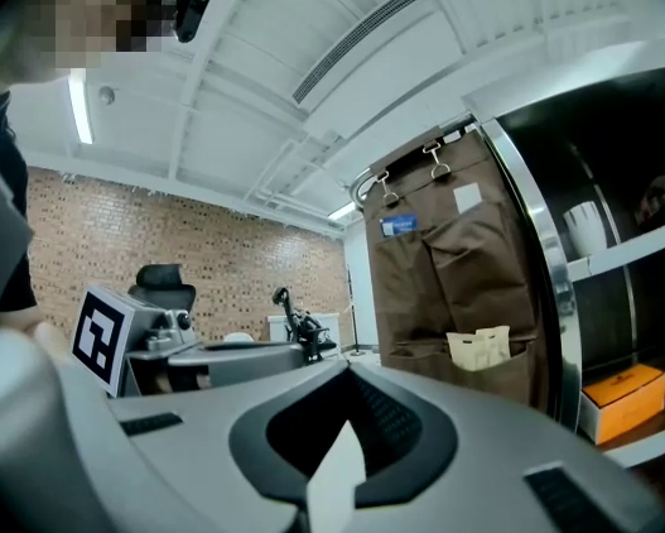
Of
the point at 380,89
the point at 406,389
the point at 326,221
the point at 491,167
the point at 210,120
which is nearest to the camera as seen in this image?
the point at 406,389

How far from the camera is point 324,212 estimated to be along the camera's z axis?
3.848 meters

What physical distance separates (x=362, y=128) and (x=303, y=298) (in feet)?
9.418

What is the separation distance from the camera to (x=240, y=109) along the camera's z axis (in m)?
1.737

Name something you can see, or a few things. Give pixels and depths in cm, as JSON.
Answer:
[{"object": "blue packet", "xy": [399, 227], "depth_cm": 27.9}]

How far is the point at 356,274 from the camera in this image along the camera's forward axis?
13.077ft

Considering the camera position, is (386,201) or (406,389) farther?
(386,201)

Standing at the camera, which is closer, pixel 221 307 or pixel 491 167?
pixel 491 167

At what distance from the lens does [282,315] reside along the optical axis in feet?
10.323

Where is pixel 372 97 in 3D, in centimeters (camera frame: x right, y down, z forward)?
(36.0, -161.0, 143.3)

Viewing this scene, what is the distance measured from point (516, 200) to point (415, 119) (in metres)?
2.519

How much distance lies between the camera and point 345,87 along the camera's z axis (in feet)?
4.345

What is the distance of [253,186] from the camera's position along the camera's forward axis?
2846mm

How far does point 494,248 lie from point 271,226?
3.620 meters

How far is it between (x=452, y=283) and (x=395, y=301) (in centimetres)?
10.4

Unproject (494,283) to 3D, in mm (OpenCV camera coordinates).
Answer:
(198, 22, 189)

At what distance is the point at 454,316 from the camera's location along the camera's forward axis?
237 mm

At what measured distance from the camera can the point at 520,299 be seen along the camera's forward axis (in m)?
0.171
